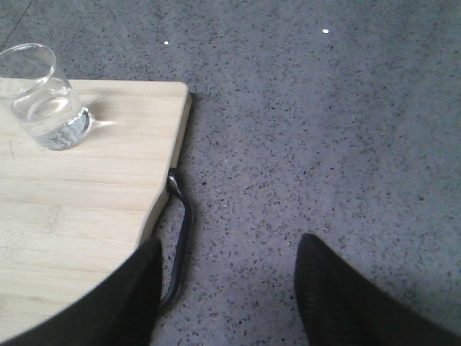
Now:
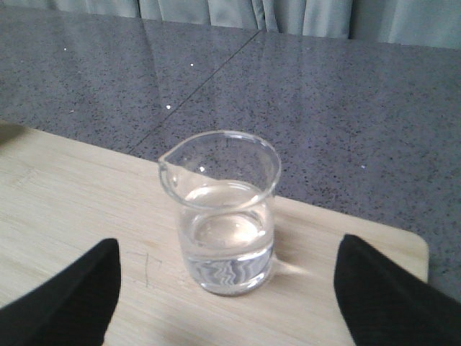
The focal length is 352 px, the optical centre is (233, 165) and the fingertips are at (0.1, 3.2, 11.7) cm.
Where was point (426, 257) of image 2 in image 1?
[185, 95]
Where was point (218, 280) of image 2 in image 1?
[56, 141]
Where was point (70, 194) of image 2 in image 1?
out of view
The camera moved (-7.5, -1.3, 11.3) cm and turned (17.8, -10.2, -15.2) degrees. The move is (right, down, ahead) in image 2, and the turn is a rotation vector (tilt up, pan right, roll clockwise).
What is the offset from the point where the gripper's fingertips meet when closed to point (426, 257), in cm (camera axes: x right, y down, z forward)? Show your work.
Match in image 1: (185, 95)
Lens distortion: small
Without the rotation = (185, 95) rotated by (-17.8, 10.2, 15.2) degrees = (253, 203)
Disparity in x = 253 - 426 = -173 px
Pixels from centre = 253 - 233 = 20 px
Depth = (focal length × move right - pixels from centre × move ahead) / disparity = (352 × (-7.5) - 20 × 11.3) / (-173) = (-2640 - 226) / (-173) = -2866 / (-173) = 16.6 cm
Right of the camera = (x - centre x) × depth / focal length = (426 - 233) × 16.6 / 352 = 9.1 cm
Down from the camera = (y - centre y) × depth / focal length = (257 - 165) × 16.6 / 352 = 4.3 cm
From the fingertips = (right, down, depth) - fingertips = (9.1, 4.3, 16.6) - (0.1, 3.2, 11.7) = (9.0, 1.1, 4.9) cm
Between the fingers? no
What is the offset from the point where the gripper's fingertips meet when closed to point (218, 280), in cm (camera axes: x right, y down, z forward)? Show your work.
Match in image 1: (56, 141)
Lens distortion: small
Without the rotation = (56, 141) rotated by (-17.8, 10.2, 15.2) degrees = (125, 213)
Disparity in x = 125 - 218 = -93 px
Pixels from centre = 125 - 233 = -108 px
Depth = (focal length × move right - pixels from centre × move ahead) / disparity = (352 × (-7.5) - (-108) × 11.3) / (-93) = (-2640 - (-1220.4)) / (-93) = -1419.6 / (-93) = 15.3 cm
Right of the camera = (x - centre x) × depth / focal length = (218 - 233) × 15.3 / 352 = -0.7 cm
Down from the camera = (y - centre y) × depth / focal length = (280 - 165) × 15.3 / 352 = 5.0 cm
From the fingertips = (right, down, depth) - fingertips = (-0.7, 5.0, 15.3) - (0.1, 3.2, 11.7) = (-0.8, 1.8, 3.6) cm
Between the fingers? no
